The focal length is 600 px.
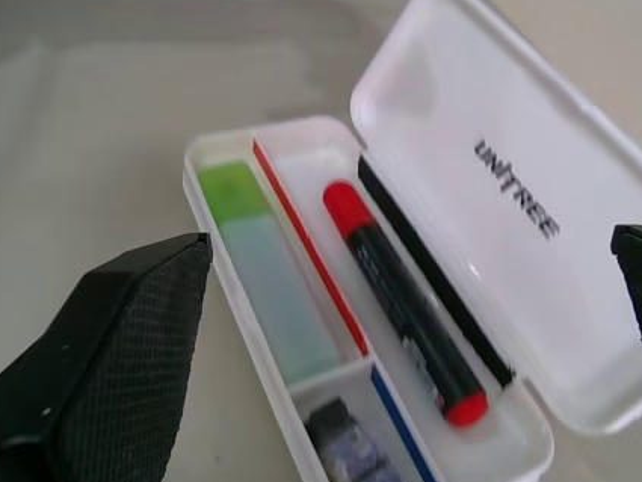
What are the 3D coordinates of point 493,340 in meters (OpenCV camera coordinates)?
(0.067, 0.039, 0.230)

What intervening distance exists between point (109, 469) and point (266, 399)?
6.39 inches

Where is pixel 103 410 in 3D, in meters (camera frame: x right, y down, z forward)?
(-0.023, 0.018, 0.066)

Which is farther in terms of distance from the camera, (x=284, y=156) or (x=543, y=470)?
(x=284, y=156)

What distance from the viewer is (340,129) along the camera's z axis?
0.990 ft

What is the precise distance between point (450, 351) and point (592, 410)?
0.173 feet

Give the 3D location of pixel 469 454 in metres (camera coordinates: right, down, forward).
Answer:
(0.053, 0.076, 0.214)

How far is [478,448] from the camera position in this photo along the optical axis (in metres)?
0.22

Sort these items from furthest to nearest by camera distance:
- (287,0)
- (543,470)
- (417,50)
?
(287,0), (417,50), (543,470)

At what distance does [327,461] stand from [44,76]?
256 mm

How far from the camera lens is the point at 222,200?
0.27 m

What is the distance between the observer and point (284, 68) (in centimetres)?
35.8

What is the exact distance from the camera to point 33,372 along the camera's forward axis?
0.06 m

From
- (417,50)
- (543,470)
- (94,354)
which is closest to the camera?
(94,354)

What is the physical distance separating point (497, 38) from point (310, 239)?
113mm

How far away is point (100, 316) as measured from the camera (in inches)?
2.77

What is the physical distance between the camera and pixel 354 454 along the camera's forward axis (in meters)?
0.19

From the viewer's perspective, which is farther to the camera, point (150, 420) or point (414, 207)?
point (414, 207)

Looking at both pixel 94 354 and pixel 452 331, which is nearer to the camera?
pixel 94 354

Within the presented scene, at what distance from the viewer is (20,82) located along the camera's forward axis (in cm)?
32.2

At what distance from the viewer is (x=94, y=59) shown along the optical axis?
1.117ft

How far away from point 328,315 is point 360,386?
0.03 m

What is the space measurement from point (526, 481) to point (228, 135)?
0.628ft
